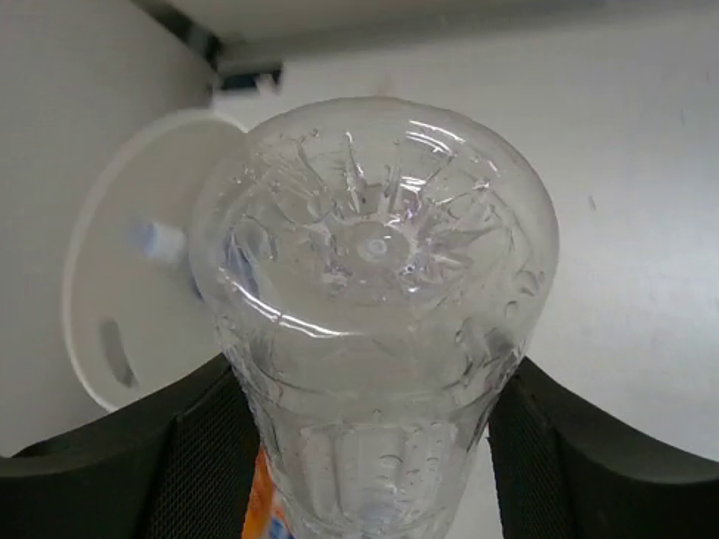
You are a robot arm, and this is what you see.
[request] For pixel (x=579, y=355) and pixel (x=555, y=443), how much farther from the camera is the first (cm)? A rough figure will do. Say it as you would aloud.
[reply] Thirty-seven centimetres
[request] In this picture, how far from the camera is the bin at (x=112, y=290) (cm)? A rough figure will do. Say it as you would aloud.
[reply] Forty-three centimetres
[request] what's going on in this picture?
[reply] a gripper with dark fingers is holding a clear plastic bottle with its base toward the camera, over a pale surface with a whitish bin off to the left.
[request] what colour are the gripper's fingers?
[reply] they're black.
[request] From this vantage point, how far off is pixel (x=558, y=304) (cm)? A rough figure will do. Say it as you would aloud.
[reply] Forty-seven centimetres
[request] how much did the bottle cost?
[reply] can't tell from the photo
